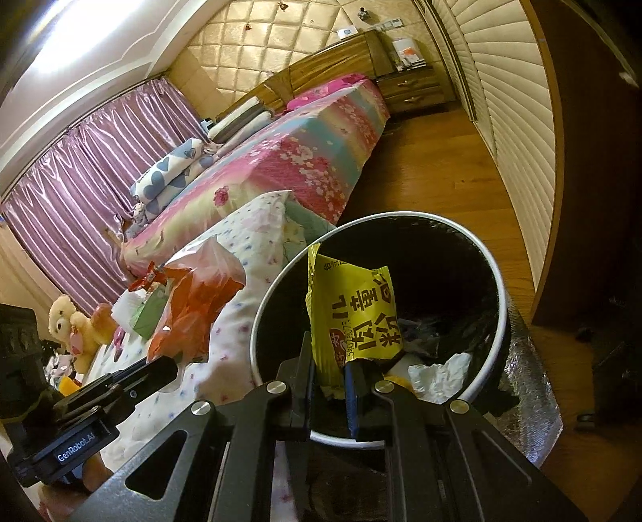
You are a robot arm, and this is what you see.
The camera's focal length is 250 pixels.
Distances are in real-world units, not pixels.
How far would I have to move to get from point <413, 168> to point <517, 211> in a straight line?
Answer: Around 26.3 in
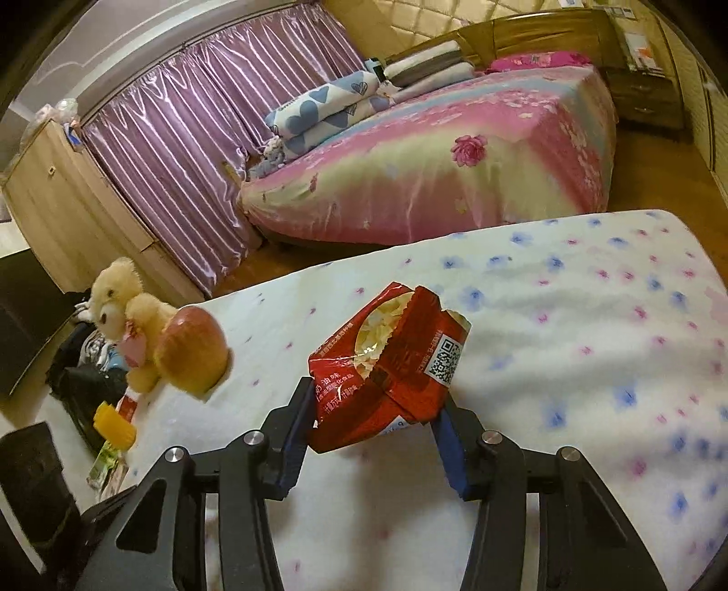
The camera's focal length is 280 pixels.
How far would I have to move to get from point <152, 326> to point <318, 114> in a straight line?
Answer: Around 56.6 in
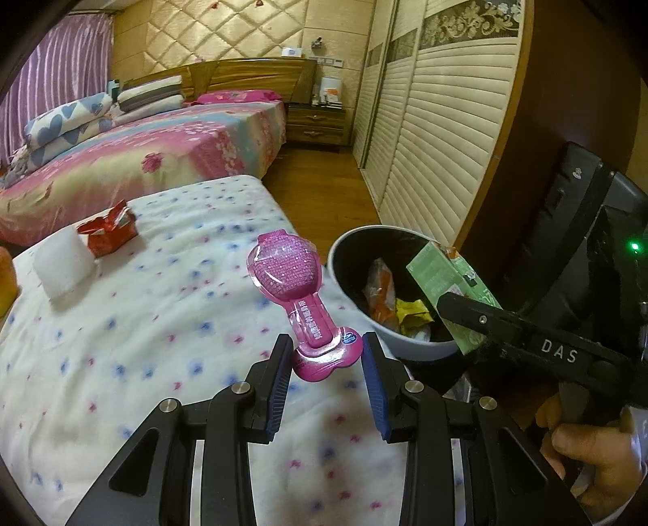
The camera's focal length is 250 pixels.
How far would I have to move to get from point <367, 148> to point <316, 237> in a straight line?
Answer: Around 44.1 in
